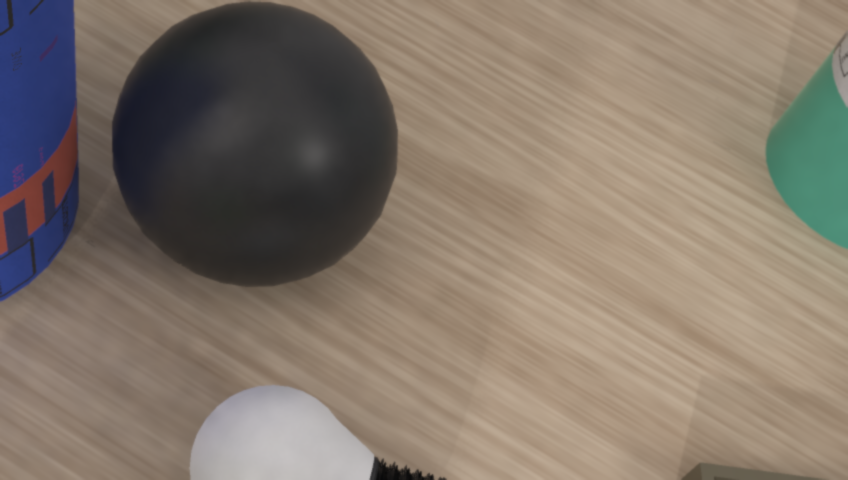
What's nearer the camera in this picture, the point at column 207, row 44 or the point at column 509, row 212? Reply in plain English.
The point at column 207, row 44 is closer to the camera.
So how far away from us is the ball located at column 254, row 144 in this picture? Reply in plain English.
The ball located at column 254, row 144 sits about 22.4 cm away.
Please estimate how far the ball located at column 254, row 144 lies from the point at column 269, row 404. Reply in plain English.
5.4 cm
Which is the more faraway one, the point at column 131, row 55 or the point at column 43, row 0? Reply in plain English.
The point at column 131, row 55 is farther.
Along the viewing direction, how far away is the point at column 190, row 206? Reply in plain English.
Looks like 22.9 cm.
